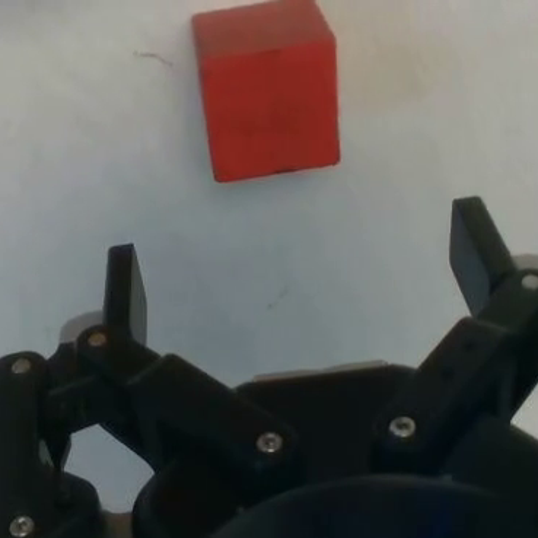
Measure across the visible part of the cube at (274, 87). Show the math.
Real span ≈ 4.9 cm
Edge pixels: (201, 98), (337, 79)
Apparent span = √((337 - 201)² + (98 - 79)²) = 137 px
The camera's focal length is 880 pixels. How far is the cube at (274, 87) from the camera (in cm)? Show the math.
Distance = focal length · real span / apparent span = 880 · 4.9 / 137 = 31.5 cm
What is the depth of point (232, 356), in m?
0.460
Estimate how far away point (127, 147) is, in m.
0.385
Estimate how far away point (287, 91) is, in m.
0.320
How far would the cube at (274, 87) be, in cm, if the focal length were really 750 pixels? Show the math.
Distance = focal length · real span / apparent span = 750 · 4.9 / 137 = 26.8 cm
